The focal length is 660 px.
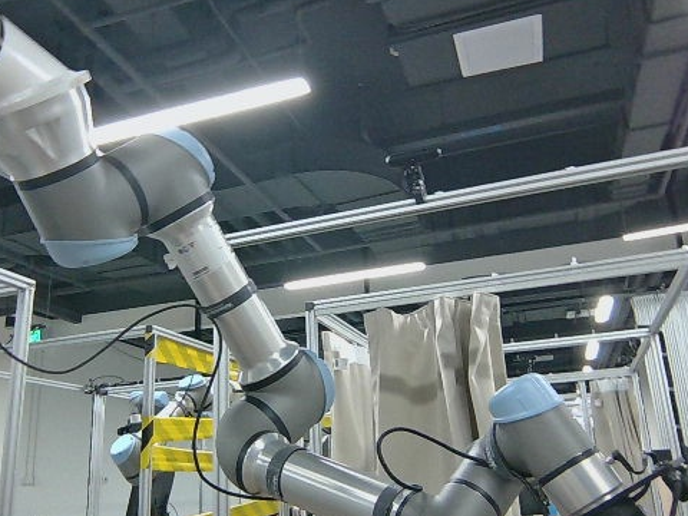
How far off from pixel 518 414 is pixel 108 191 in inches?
22.98

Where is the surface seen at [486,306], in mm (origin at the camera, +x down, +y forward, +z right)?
(143, 1977, 421)

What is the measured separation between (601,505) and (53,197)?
720mm

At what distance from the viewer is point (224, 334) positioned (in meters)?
1.017

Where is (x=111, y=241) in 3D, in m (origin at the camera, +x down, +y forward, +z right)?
(-0.023, 0.889, -0.316)

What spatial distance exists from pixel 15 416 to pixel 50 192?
1.160 metres

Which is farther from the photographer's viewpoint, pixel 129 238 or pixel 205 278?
pixel 205 278

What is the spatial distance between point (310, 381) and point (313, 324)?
3.829 ft

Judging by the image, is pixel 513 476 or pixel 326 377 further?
pixel 326 377

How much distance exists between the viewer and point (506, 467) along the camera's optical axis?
725 mm

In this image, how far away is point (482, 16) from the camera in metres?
4.219

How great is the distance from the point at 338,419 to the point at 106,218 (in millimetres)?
1590

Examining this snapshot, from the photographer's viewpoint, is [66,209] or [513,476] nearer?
[513,476]

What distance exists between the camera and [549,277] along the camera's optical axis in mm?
2008

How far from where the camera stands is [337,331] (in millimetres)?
2433

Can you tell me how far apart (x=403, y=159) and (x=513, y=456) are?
0.951 meters

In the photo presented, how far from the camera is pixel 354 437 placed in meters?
2.282

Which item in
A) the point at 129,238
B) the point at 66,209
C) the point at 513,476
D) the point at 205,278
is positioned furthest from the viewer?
the point at 205,278

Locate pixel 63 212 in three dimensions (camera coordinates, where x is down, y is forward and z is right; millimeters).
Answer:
(-59, 847, -363)

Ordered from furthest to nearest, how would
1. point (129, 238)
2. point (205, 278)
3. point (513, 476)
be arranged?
point (205, 278) > point (129, 238) > point (513, 476)

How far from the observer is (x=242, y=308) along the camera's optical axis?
100.5 cm

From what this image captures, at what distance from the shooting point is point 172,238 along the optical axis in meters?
0.978

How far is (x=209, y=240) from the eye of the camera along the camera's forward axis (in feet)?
3.262
